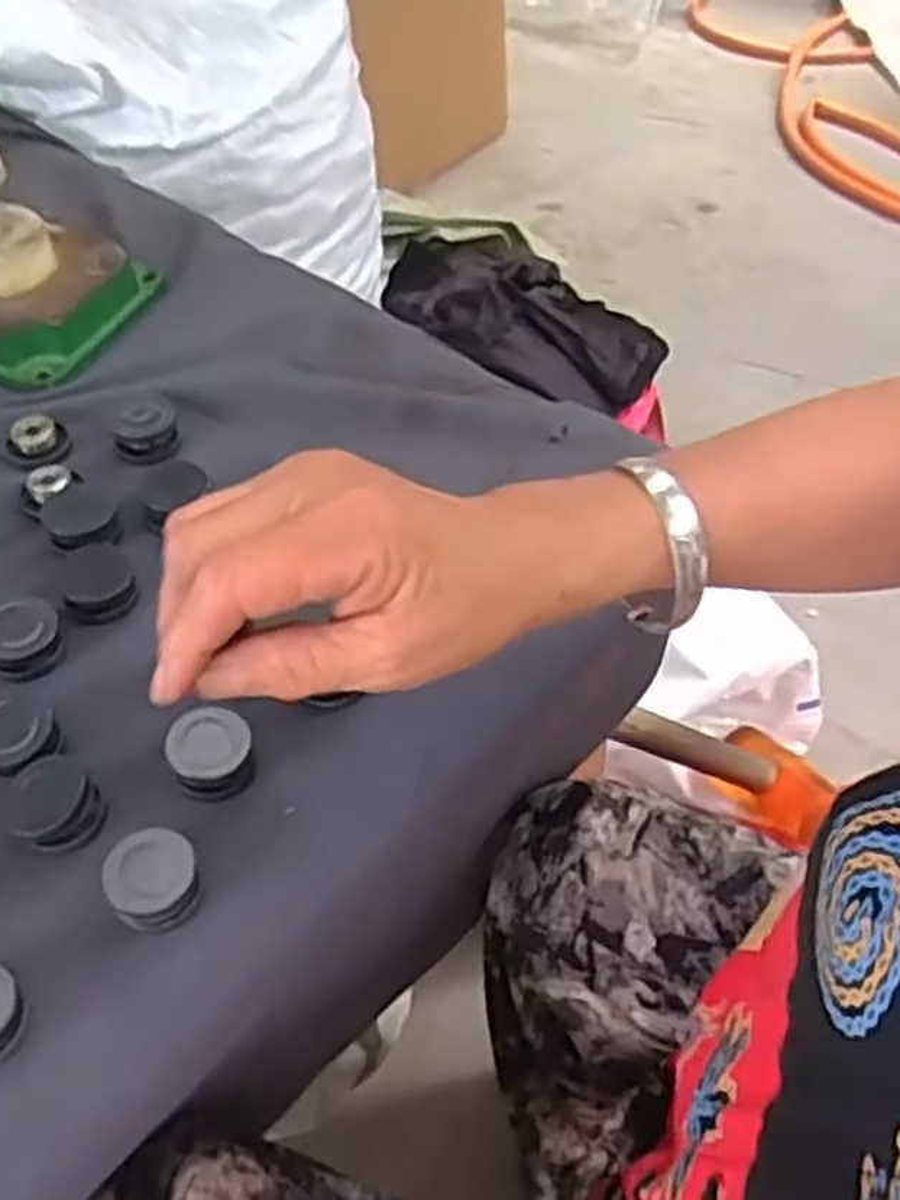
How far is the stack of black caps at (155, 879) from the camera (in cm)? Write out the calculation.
Edges: (151, 827), (150, 930)
Real span: about 3.8 cm
Span in the image = sqrt((151 - 150)^2 + (930 - 827)^2) = 103 px
Focal length: about 1080 px
Distance = focal length * real span / span in the image = 1080 * 3.8 / 103 = 39.8 cm
